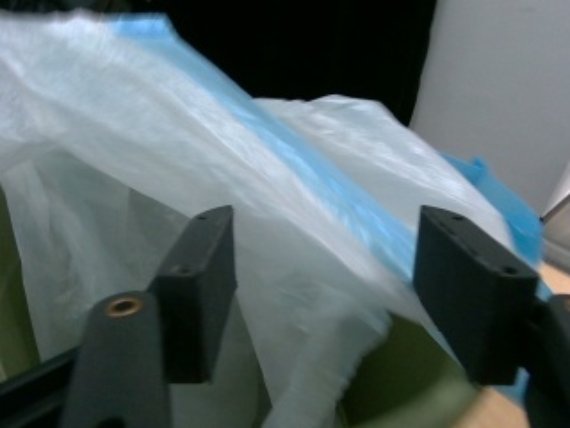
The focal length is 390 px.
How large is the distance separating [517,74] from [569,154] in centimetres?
37.7

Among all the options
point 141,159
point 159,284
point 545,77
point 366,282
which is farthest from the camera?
point 545,77

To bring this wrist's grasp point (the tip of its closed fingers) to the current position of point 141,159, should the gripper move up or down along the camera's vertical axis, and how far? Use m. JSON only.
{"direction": "up", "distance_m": 0.023}

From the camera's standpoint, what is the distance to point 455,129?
5.803 feet

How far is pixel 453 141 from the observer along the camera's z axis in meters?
1.801

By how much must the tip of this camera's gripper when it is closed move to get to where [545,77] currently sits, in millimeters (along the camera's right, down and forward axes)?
(993, -530, 1346)

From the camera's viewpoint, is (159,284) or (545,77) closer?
(159,284)

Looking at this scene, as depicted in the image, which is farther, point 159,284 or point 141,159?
point 141,159

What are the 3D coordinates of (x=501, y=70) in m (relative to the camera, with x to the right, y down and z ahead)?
(0.883, -0.585, 1.551)

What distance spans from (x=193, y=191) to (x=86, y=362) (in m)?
0.071

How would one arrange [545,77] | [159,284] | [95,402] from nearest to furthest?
1. [95,402]
2. [159,284]
3. [545,77]

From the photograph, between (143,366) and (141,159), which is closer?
(143,366)

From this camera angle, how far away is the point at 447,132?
1.802m

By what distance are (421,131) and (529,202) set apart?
58.1cm

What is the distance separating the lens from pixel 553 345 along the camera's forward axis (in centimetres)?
6.0

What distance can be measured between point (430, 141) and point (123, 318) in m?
1.993

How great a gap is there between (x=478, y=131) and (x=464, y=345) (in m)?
1.866

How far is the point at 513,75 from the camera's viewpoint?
152.7cm

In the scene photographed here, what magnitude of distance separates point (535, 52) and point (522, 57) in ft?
0.144

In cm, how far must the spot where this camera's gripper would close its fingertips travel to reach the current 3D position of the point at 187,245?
4.4

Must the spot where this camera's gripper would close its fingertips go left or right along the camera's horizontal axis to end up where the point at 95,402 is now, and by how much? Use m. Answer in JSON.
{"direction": "left", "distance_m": 0.035}

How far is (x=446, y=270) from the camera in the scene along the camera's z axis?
84 millimetres

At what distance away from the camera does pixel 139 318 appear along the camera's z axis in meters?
0.064

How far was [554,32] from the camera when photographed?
1.390 metres

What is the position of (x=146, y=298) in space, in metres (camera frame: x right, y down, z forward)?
(-0.024, 0.015, 0.068)

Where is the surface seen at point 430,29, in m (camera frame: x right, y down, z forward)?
(0.636, -0.806, 1.671)

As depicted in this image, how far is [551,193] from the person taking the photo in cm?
159.5
